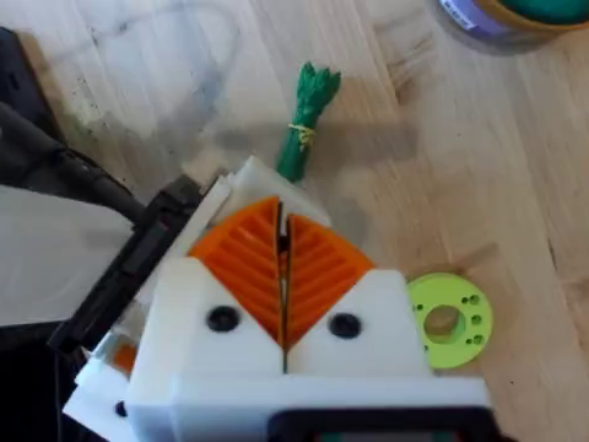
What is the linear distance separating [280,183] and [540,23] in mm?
206

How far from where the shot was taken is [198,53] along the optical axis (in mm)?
383

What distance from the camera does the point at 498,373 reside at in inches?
17.53

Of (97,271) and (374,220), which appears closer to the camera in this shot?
(97,271)

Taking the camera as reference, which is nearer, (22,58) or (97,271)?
(97,271)

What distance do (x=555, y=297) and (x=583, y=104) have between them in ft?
0.577

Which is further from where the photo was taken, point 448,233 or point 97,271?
point 448,233

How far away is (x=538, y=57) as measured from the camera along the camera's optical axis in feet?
1.289

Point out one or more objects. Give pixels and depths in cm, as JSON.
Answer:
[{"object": "vegetable", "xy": [304, 117], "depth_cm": 37.4}, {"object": "bucket", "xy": [495, 21], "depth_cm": 31.1}]

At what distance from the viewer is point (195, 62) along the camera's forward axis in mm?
384

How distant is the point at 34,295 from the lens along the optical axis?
0.188 meters

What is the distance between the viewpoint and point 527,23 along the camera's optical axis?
0.293m

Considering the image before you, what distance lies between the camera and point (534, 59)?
0.393 meters

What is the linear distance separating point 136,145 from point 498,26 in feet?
0.990

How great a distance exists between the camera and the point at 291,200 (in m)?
0.228

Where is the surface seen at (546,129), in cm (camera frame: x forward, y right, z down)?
(40.4, 22.1, -8.1)

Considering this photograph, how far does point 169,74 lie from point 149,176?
0.092 m

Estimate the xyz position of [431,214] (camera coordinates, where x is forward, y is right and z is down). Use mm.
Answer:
(415, 124, -6)
